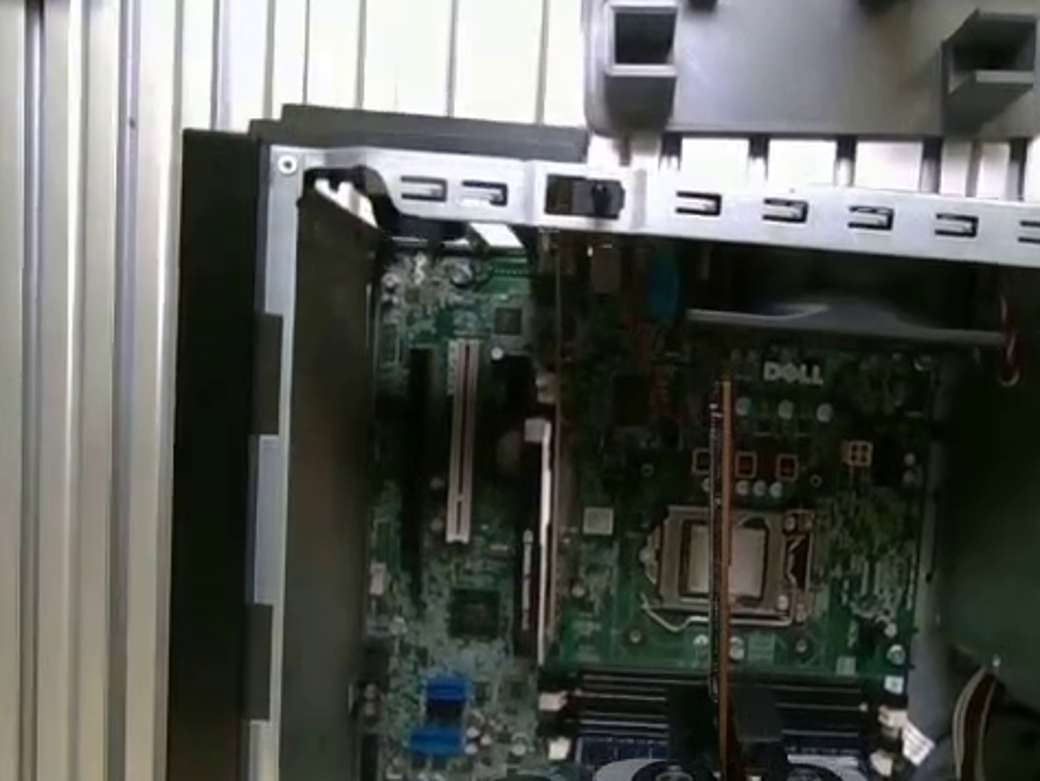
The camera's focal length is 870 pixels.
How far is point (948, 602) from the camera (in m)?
0.376
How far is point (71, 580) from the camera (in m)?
0.387
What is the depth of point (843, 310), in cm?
23.7
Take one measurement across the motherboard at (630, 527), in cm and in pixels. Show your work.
True size ≈ 24.4 cm
Edge pixels: (372, 518), (922, 538)
Size in pixels = √((922 − 372)² + (538 − 518)²) = 550 px
